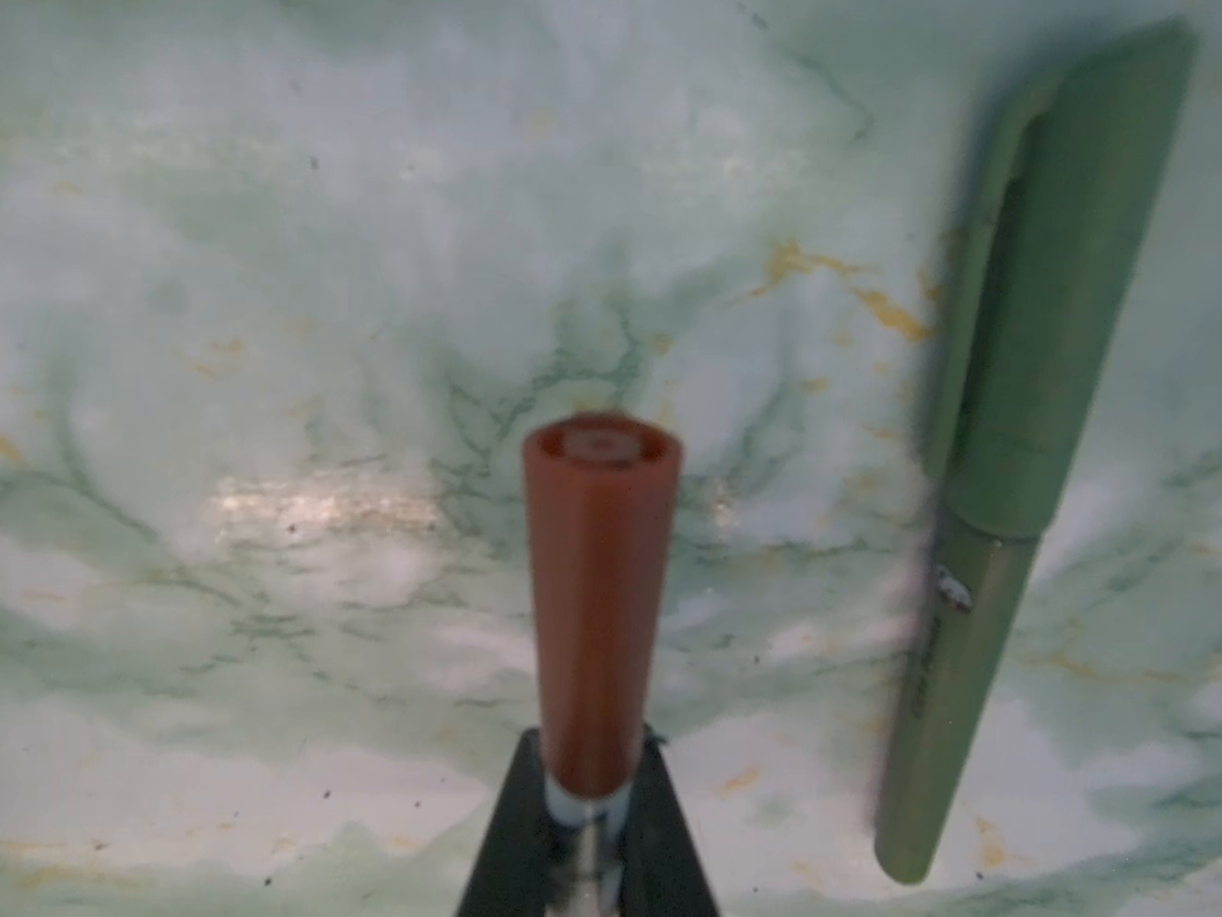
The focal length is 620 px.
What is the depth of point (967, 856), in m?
0.130
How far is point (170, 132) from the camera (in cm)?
7.4
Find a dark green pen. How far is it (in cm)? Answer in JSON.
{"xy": [1086, 130], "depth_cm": 6.9}
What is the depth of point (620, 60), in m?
0.072
